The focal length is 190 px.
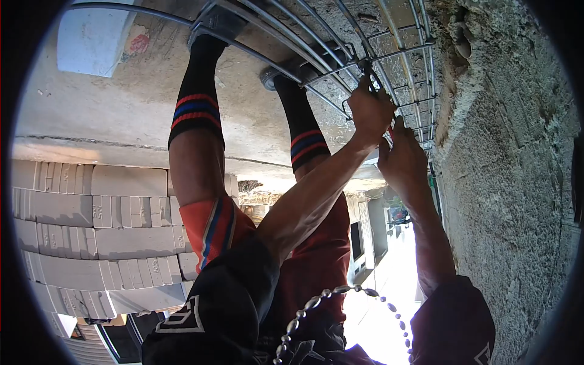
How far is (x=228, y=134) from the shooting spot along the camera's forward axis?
836 millimetres

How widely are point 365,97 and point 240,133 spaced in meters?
0.713

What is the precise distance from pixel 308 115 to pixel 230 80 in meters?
0.267

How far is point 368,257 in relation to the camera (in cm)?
623.0

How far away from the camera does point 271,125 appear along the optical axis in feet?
2.740

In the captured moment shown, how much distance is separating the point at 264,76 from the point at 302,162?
10.88 inches

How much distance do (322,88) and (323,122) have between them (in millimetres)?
273

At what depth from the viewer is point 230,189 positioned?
4.907 feet

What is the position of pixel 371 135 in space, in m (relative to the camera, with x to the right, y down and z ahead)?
(0.108, -0.068, 0.259)

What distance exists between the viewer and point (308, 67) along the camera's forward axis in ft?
1.341

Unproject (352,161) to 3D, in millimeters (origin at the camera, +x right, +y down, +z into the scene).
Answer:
(75, -28, 259)

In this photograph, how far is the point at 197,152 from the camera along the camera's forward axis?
0.207 meters

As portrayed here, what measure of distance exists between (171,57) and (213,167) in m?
0.365

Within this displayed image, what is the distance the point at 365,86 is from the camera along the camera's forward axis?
0.282 meters

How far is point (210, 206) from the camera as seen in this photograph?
201 millimetres

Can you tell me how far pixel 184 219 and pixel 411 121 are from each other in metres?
1.139

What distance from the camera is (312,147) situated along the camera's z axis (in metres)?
0.418

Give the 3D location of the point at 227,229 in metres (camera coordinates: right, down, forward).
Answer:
(-0.086, 0.058, 0.208)
